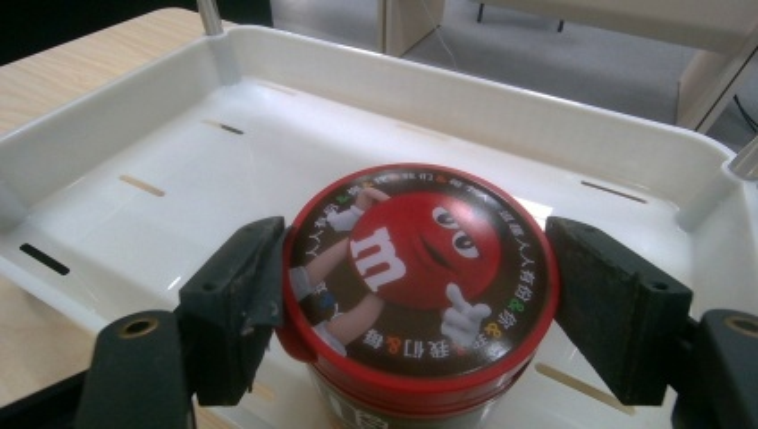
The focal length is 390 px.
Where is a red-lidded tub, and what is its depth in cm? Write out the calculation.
Position in the image: (422, 272)
Opposite edges: (285, 289), (555, 306)
Size in the image = √((555 - 285)² + (306 - 289)²) = 271 px
Physical size ≈ 5.5 cm
Depth = focal length · physical size / size in the image = 390 · 5.5 / 271 = 7.9 cm
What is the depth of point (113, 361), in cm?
5.4
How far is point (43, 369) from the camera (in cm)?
18.4
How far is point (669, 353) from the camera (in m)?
0.07
